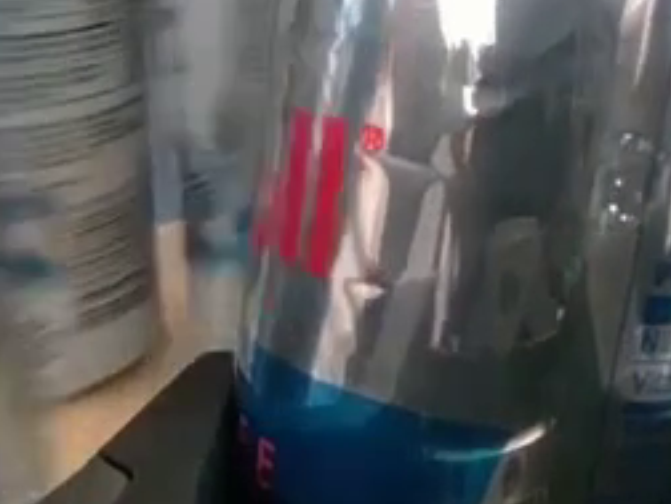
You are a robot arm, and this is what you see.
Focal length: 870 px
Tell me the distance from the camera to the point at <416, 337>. The distance between the lens and the point at <416, 337> is 7.3 cm.
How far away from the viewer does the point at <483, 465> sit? The camera sees the point at <483, 465> at a depth of 7.4 cm.
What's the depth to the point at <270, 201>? The point at <270, 201> appears at a camera distance of 8.1 cm.
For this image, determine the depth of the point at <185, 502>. From the lens, the point at <185, 502> is about 6.9 cm away.
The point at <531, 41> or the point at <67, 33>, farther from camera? Seen from the camera, of the point at <531, 41> and the point at <67, 33> the further one is the point at <67, 33>.
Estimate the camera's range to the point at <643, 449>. The point at <643, 449> lies at roughly 7.6 cm from the camera.
